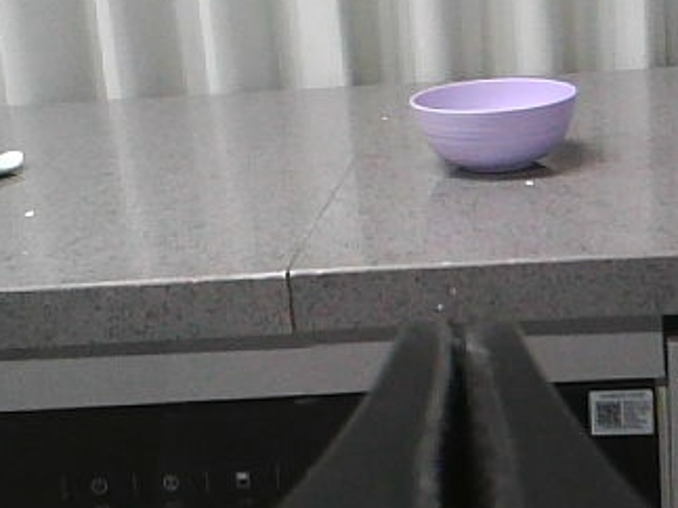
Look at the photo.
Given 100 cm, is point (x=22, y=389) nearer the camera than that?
Yes.

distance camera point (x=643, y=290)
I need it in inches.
24.2 in.

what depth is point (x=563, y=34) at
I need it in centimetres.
120.2 cm.

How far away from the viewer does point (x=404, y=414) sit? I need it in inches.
3.7 in.

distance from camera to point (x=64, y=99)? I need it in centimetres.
130.7 cm.

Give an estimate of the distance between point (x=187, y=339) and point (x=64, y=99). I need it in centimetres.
71.5 cm.

